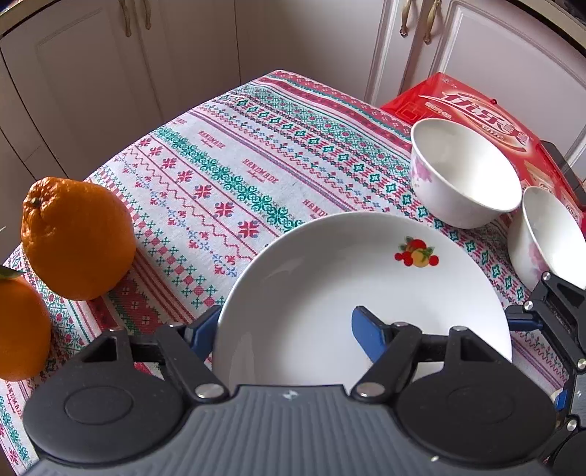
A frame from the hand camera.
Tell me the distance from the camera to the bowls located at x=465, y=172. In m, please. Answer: It's roughly 0.225 m from the lens.
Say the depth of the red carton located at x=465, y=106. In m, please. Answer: Depth: 0.352 m.
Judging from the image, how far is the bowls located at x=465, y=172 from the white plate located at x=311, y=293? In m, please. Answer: Roughly 0.204 m.
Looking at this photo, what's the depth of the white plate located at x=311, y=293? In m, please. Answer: About 0.154 m from the camera.
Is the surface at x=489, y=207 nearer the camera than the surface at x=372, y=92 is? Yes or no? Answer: yes
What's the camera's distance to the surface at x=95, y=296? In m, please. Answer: I'd estimate 0.150 m.
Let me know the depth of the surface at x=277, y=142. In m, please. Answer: Looks like 0.251 m.
